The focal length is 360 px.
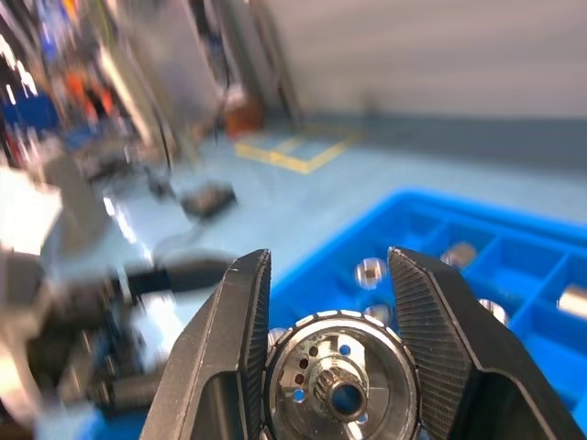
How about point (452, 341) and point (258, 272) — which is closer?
point (452, 341)

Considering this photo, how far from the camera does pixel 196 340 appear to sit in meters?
0.07

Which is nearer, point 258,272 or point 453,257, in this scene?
point 258,272

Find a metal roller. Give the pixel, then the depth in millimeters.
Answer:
(341, 377), 78 millimeters

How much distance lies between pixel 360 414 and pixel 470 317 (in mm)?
30

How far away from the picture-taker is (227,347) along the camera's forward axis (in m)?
0.06

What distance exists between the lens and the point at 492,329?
0.07 meters

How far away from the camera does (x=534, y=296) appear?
26.1 cm

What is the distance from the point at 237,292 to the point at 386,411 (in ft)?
0.14

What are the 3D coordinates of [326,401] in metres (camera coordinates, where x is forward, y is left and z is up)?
(0.077, -0.009, -0.039)

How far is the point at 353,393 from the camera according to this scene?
0.08 m

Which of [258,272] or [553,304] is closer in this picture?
[258,272]

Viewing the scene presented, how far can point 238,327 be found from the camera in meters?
0.07

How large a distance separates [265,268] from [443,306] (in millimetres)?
40

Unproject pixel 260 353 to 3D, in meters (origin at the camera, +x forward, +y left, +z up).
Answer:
(0.075, 0.005, -0.028)

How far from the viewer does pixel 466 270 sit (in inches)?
11.89

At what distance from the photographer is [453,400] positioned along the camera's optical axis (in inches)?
2.50

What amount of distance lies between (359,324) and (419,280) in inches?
0.67
